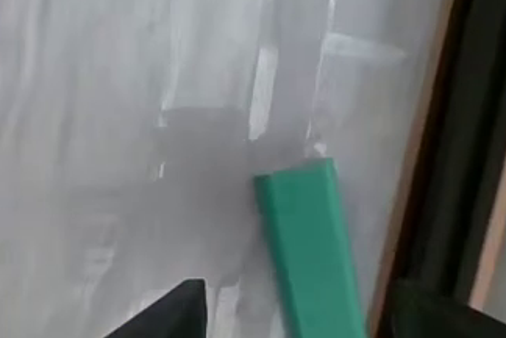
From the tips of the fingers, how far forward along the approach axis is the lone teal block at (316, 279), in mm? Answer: Estimated 53 millimetres.
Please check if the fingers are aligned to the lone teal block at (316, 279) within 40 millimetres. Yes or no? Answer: yes
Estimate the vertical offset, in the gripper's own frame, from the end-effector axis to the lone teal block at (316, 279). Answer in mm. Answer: Move 20 millimetres down.
